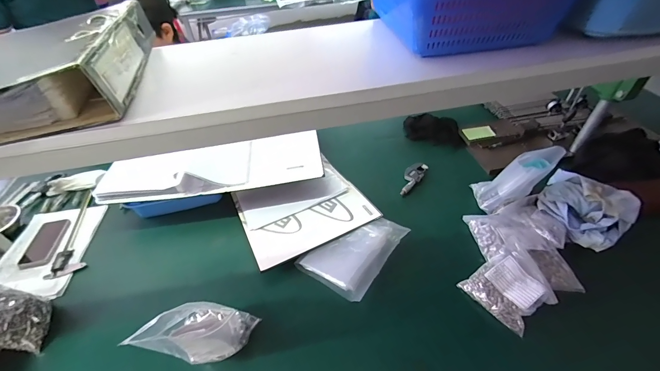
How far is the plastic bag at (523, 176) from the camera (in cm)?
78.5
